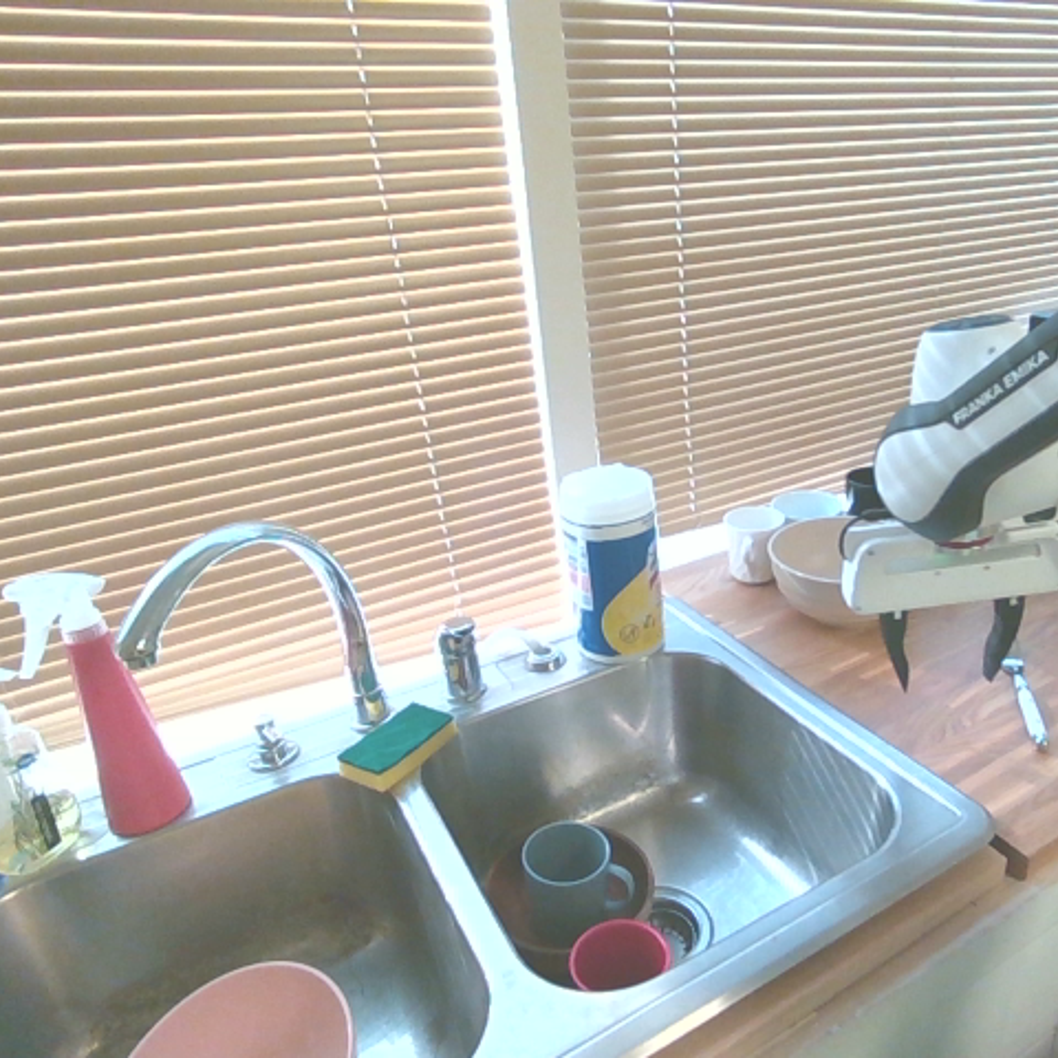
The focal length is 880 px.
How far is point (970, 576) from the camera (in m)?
0.779
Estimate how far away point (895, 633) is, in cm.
80.9
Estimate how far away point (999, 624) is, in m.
0.810
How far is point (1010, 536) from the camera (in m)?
0.751
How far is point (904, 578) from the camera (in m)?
0.777
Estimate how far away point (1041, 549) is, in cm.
77.1
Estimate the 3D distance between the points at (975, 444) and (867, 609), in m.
0.266
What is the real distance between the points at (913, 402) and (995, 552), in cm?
16.3
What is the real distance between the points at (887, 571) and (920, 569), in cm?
2.9
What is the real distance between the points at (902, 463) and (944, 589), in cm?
22.0
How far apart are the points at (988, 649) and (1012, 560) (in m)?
0.108
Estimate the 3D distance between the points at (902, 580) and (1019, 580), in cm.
10.6
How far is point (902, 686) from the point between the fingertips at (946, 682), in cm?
4.8
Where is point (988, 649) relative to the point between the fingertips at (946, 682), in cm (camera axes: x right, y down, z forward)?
3.7, -3.3, -1.0
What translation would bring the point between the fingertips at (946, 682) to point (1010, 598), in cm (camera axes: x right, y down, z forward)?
4.2, -8.5, -5.0
